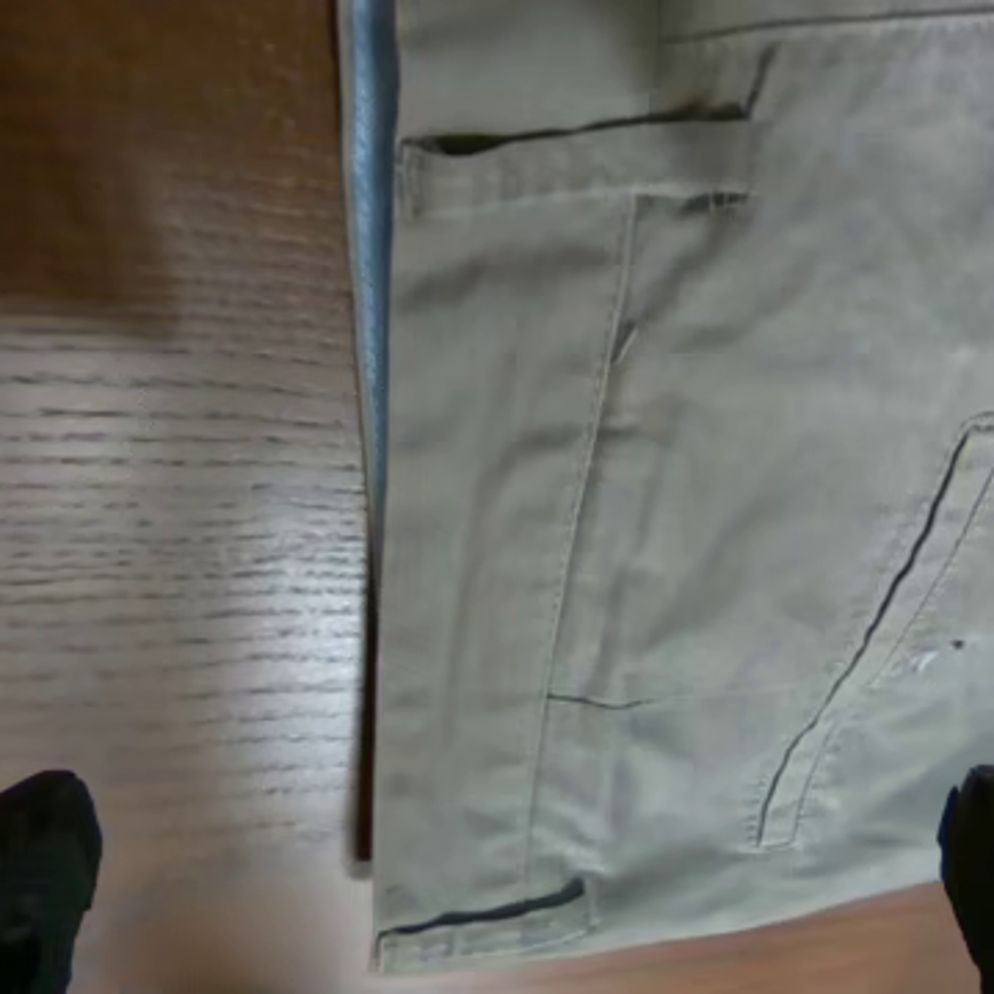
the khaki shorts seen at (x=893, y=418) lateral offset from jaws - right: 6.7 cm
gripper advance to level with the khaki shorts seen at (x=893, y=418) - 8.1 cm
